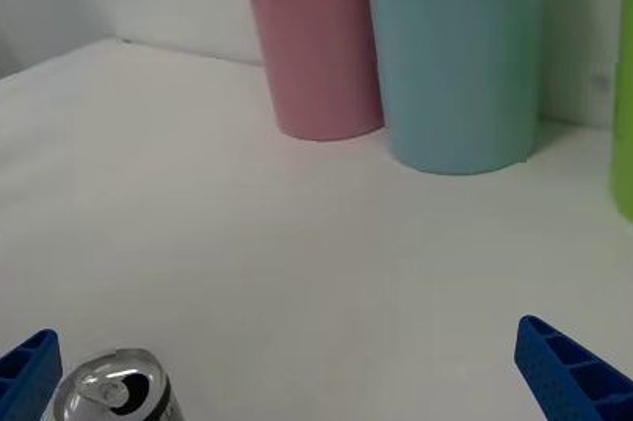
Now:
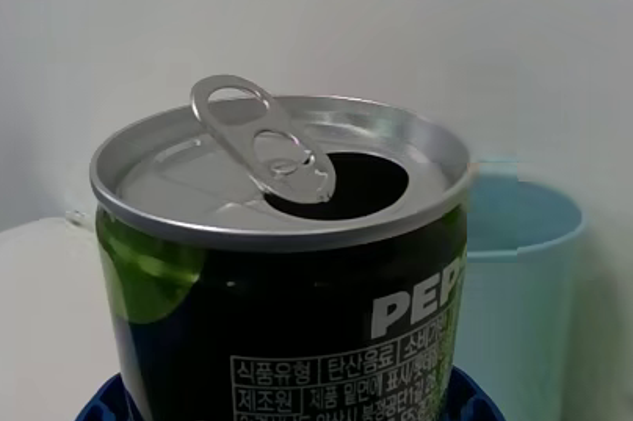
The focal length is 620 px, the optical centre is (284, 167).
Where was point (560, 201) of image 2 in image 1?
out of view
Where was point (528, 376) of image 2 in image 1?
[501, 40]
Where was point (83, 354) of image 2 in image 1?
[149, 115]
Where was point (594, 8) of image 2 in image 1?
out of view
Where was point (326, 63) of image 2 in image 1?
out of view
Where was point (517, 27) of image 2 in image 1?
out of view
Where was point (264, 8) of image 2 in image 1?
out of view
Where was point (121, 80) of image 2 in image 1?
out of view
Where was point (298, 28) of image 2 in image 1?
out of view
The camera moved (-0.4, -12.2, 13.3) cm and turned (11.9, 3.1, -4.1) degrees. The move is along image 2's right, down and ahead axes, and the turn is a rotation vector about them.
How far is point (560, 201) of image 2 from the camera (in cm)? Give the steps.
Same point in image 1: out of view, so can't triangulate
Estimated depth ≈ 45.6 cm
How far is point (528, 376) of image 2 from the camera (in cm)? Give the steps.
Same point in image 1: (501, 40)
Lens distortion: small
Corrected for the turn = (501, 40) rotated by (-11.9, -3.1, 4.1) degrees = (464, 185)
Parallax in y = 185 − 376 = -191 px
Pixels from centre = 185 − 167 = 18 px
Depth = (focal length × move down − pixels from centre × move ahead) ÷ parallax = (620 × (-12.2) − 18 × 13.3) ÷ (-191) = (-7564 − 239.4) ÷ (-191) = -7803.4 ÷ (-191) = 40.9 cm
